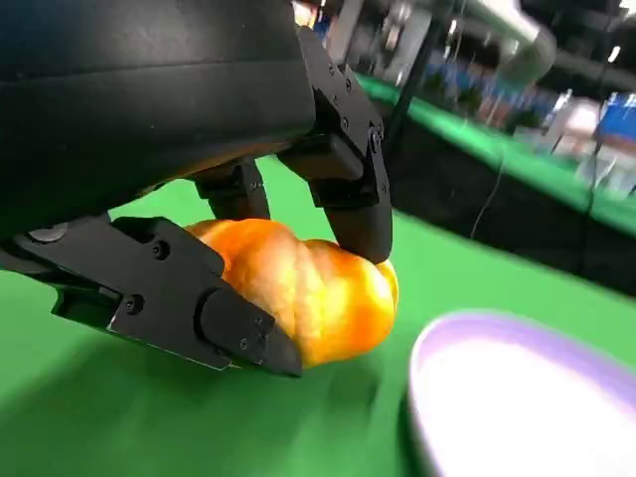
**Question:** I'm trying to figure out how much farther back the surface at (320, 414) is than the surface at (217, 339). Any idea? Roughly is fine.
**Answer:** 7 cm

**Question:** How far does the camera sit from the surface at (172, 407)? Roughly is fine.
**Answer:** 14 cm

**Question:** What is the direct line distance between the surface at (583, 200) and the surface at (172, 407)? Roughly is fine.
**Answer:** 83 cm

**Question:** Compute the depth difference, the surface at (583, 200) minus the surface at (355, 300). Roughly is fine.
**Answer:** 61 cm

**Question:** Okay, the surface at (140, 397) versus the surface at (450, 294): which one's closer to the camera?
**Answer:** The surface at (140, 397)

**Question:** Not the pixel distance, the real one: how far is the surface at (217, 339) from the surface at (450, 294)? Roughly is fine.
**Answer:** 26 cm

